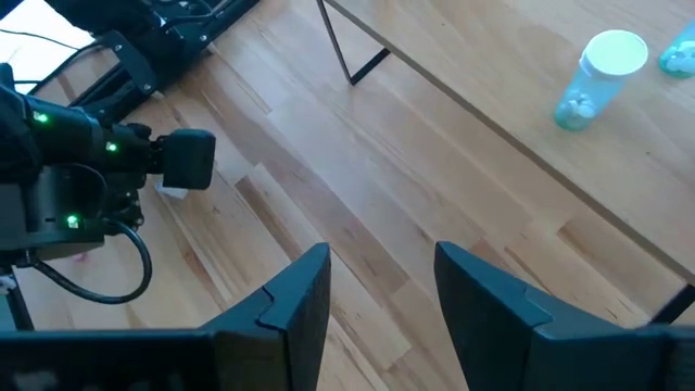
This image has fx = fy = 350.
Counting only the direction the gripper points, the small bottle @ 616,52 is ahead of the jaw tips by 89 millimeters.
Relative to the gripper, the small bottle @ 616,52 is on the right.
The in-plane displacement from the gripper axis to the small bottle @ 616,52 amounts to 117 millimeters to the right and 62 millimeters up.
